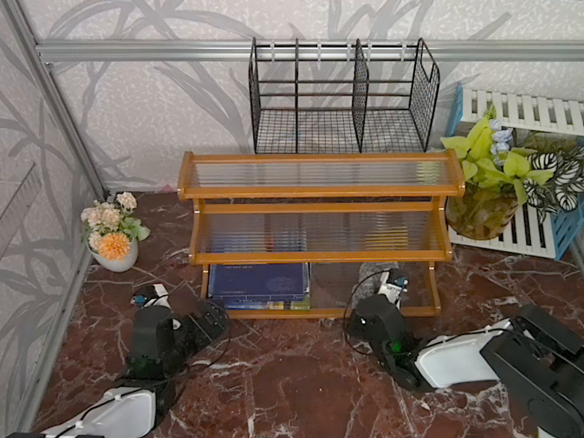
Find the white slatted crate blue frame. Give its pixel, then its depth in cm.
(530, 119), 98.7 cm
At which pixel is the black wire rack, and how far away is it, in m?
(307, 96), 1.071 m
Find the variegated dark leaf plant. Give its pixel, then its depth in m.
(567, 161), 0.913 m
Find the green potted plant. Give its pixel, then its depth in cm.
(495, 179), 92.7 cm
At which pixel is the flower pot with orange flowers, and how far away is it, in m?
(113, 236), 0.999 m
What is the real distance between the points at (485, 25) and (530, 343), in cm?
66.2
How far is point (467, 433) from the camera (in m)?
0.854
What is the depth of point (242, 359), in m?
0.941
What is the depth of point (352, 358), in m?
0.947
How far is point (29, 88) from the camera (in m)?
0.976
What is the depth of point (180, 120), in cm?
111.7
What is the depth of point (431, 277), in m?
1.022
